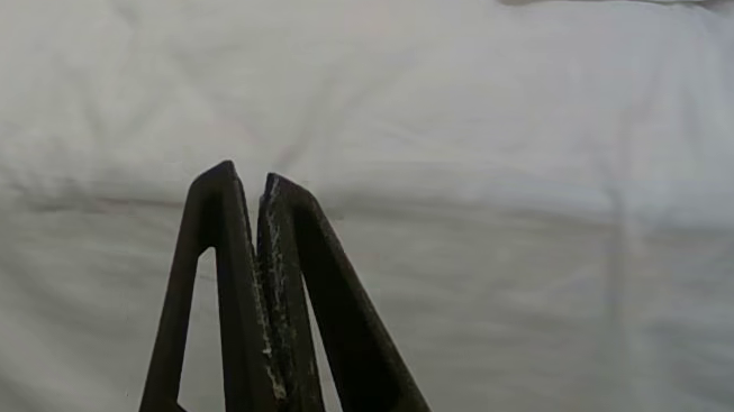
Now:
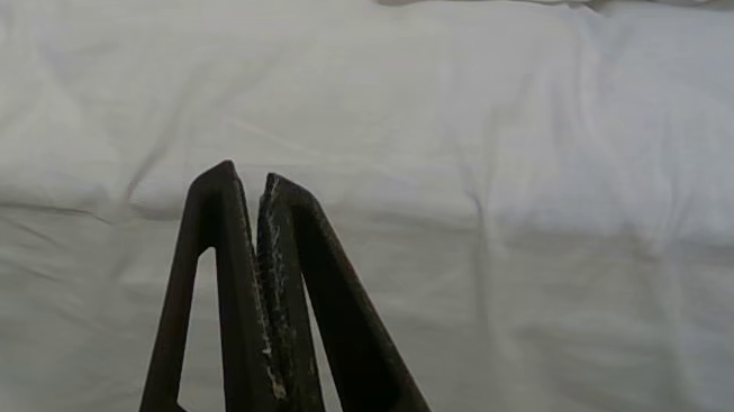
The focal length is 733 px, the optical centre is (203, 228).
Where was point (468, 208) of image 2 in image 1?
[605, 204]
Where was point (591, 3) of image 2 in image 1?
[705, 3]
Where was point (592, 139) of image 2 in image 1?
[724, 137]
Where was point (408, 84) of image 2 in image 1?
[540, 83]
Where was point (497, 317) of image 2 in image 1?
[626, 312]
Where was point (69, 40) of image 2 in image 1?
[196, 39]
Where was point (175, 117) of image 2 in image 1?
[311, 115]
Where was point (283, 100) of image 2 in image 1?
[418, 98]
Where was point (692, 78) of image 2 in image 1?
out of view
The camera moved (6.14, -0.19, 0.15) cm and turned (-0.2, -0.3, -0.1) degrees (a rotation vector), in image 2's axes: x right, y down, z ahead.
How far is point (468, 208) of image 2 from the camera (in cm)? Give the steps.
In image 1: (605, 204)
Lens distortion: small
Without the rotation = (605, 204) rotated by (0.2, 0.3, 0.1) degrees = (610, 202)
Shift in x = 610 - 468 = 142 px
Pixels from centre = 610 - 203 = 407 px
Depth = (focal length × move right - pixels from centre × move ahead) / shift = (733 × 6.14 - 407 × 0.15) / 142 = (4500.62 - 61.05) / 142 = 4439.57 / 142 = 31.3 cm
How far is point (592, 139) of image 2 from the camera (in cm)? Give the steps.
In image 1: (724, 137)
Lens distortion: small
Without the rotation = (724, 137) rotated by (0.2, 0.3, 0.1) degrees = (730, 135)
Shift in x = 730 - 592 = 138 px
Pixels from centre = 730 - 203 = 527 px
Depth = (focal length × move right - pixels from centre × move ahead) / shift = (733 × 6.14 - 527 × 0.15) / 138 = (4500.62 - 79.05) / 138 = 4421.57 / 138 = 32.0 cm
